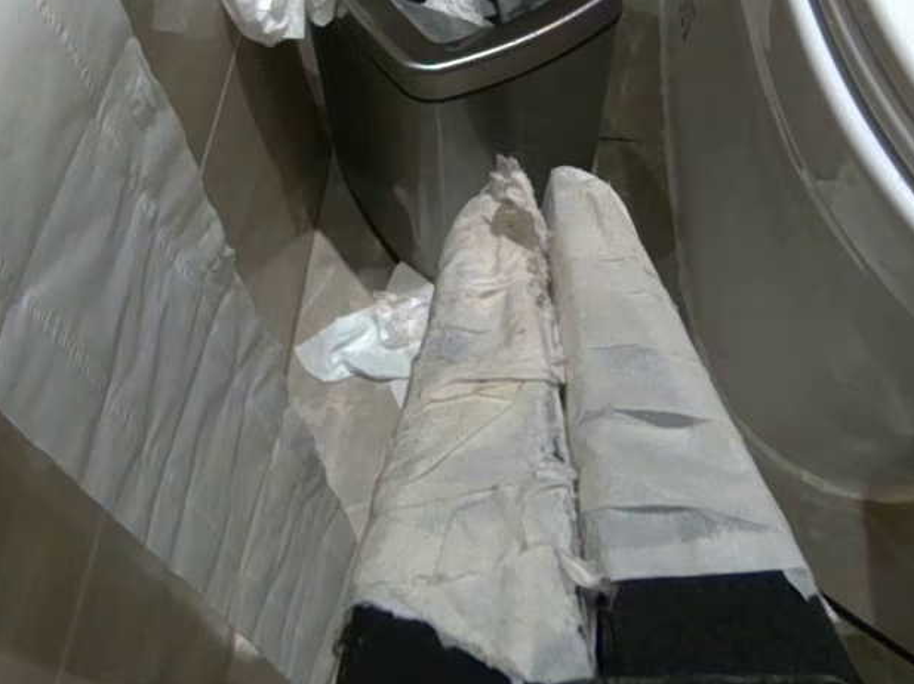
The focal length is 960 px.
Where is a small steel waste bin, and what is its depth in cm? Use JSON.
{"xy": [461, 91], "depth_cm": 60.7}
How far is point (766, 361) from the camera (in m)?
0.724
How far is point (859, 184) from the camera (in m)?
0.407
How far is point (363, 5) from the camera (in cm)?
62.1
